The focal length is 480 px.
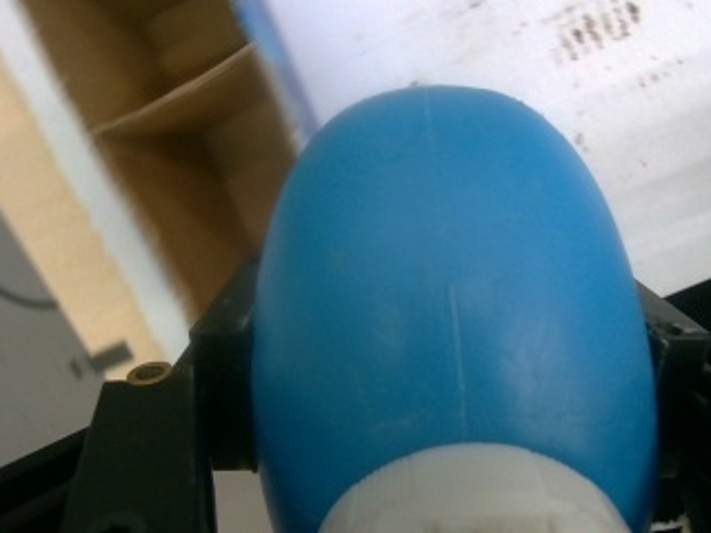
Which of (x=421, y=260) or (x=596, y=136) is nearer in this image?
(x=421, y=260)

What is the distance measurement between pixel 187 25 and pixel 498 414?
0.426m

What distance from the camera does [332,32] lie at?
1.262 ft

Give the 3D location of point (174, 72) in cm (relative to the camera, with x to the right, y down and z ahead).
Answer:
(-14.8, -16.0, 40.1)

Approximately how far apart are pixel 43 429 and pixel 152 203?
127.0 cm

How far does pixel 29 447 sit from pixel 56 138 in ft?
3.854

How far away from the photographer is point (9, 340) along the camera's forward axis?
3.940 feet

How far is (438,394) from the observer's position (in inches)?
2.39

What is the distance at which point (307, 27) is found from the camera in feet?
1.262

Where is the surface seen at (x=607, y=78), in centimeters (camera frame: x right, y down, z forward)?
(20.5, -15.3, 38.2)

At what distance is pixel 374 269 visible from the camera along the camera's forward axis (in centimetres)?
6.9

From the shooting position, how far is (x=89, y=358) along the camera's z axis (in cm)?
48.8

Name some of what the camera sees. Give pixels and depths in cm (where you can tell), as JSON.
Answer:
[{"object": "white sheet", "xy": [705, 156], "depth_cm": 39.2}, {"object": "box", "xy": [161, 134]}]

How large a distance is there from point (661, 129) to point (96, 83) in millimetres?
417

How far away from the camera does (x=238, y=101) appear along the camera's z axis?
0.343 m

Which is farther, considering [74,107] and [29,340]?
[29,340]

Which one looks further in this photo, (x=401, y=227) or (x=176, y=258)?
(x=176, y=258)

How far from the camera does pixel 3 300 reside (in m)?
1.178
